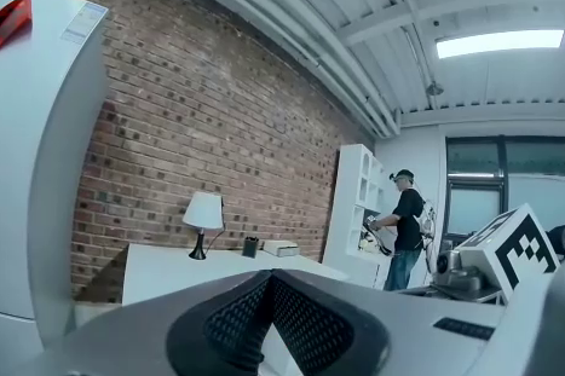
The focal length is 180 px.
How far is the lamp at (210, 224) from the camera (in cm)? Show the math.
Actual span ≈ 16.2 cm
Endpoints: (190, 225), (222, 224)
Span in the image = √((222 − 190)² + (225 − 224)²) = 32 px
Distance = focal length × actual span / span in the image = 180 × 16.2 / 32 = 91.1 cm
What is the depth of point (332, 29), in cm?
147.1
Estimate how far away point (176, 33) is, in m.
0.903
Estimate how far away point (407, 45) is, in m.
1.342
